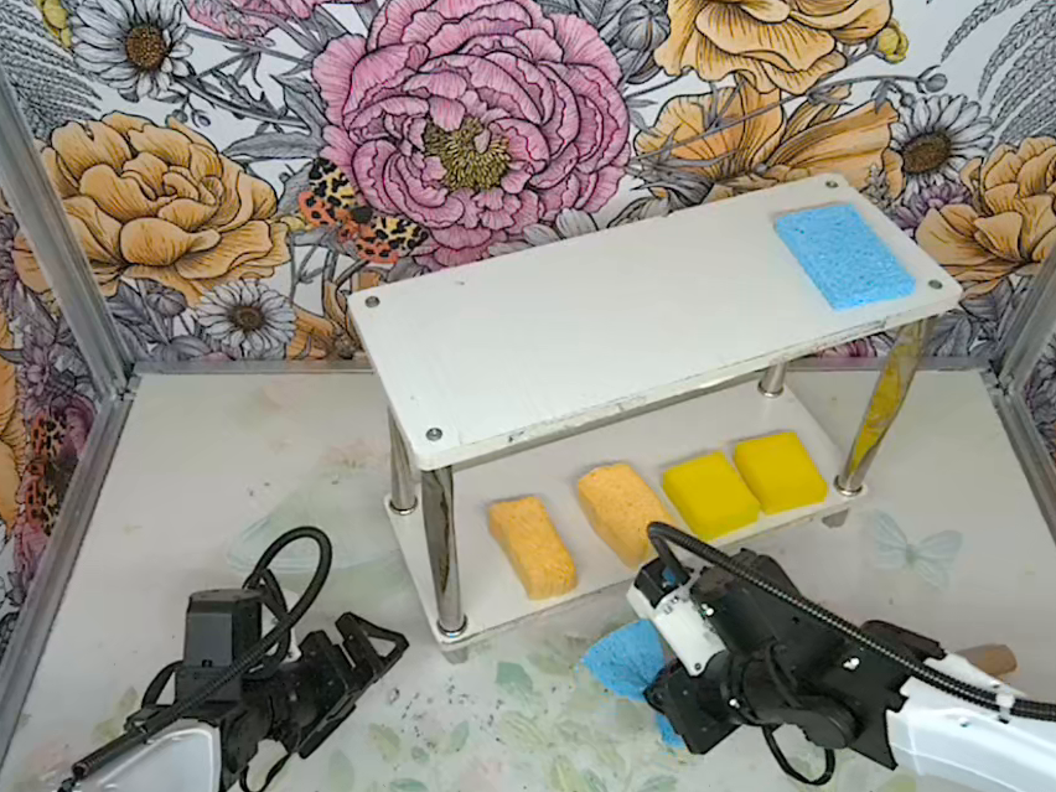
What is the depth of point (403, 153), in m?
1.05
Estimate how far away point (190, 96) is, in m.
1.00
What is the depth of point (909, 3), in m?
0.93
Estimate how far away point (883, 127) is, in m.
1.03
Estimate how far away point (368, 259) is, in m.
1.16
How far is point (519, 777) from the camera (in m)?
0.90
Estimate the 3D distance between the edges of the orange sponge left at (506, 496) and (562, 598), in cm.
12.3
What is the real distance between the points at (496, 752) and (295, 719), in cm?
21.2
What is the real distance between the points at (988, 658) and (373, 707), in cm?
61.9
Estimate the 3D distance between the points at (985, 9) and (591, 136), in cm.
41.2
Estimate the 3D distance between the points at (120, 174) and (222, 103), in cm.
16.5
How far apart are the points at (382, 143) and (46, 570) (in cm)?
63.1
